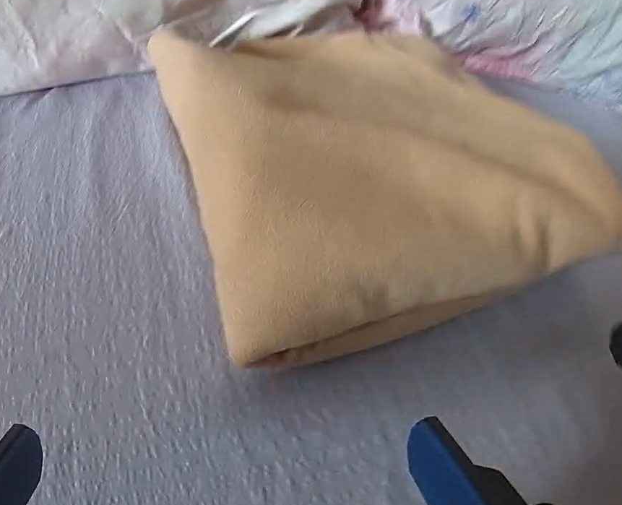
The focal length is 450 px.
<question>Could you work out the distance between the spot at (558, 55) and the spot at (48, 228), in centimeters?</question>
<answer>55.1 centimeters</answer>
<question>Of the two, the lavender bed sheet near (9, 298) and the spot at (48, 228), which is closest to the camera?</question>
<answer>That would be the lavender bed sheet near (9, 298).</answer>
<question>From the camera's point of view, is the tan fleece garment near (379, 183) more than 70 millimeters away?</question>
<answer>Yep.</answer>
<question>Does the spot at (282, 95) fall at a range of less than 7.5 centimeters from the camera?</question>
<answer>Nope.</answer>
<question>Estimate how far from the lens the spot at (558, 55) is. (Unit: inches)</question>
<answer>Roughly 17.5 inches.</answer>
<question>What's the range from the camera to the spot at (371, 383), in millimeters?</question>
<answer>Somewhere near 156 millimeters.</answer>
